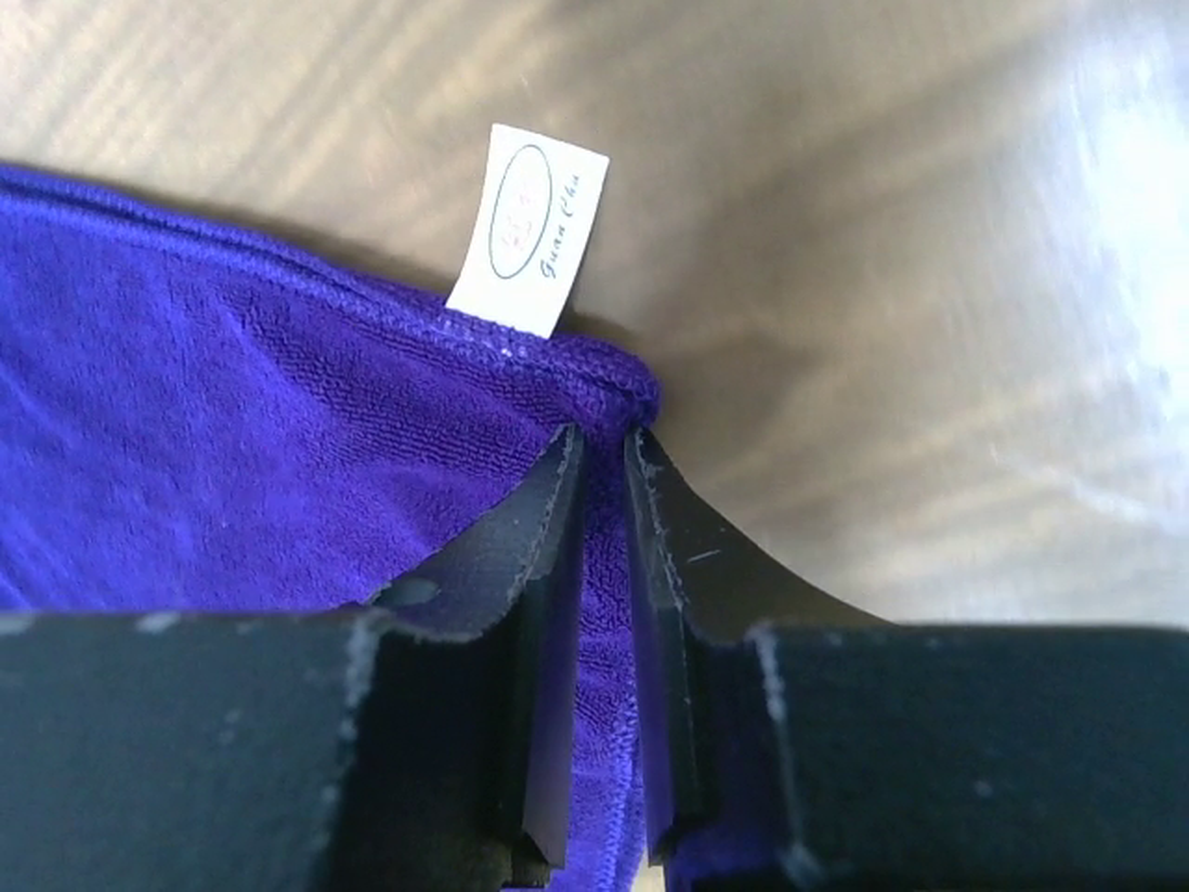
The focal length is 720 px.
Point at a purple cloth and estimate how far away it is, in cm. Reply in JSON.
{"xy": [249, 426], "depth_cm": 21.6}
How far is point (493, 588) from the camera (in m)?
0.090
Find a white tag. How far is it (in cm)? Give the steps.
Pixel: (543, 184)
Endpoints: (503, 324), (552, 140)
Size in the image = sqrt((552 - 503)^2 + (324 - 140)^2) = 190 px
True size: about 4.0 cm
Depth = focal length * true size / size in the image = 720 * 4.0 / 190 = 15.2 cm
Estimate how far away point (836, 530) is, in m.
0.149
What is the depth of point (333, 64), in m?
0.159
